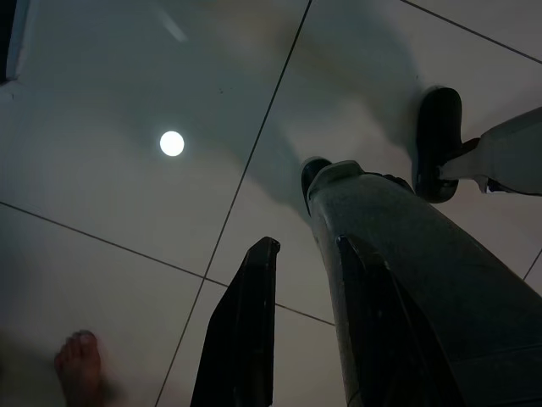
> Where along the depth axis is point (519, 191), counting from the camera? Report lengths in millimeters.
~320mm
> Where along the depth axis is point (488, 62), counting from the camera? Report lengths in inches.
~21.9in
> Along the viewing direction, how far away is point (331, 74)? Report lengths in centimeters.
~54.6cm
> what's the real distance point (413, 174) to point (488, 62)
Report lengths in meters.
~0.213m
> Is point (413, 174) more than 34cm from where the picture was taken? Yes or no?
yes
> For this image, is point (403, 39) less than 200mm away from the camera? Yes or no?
no
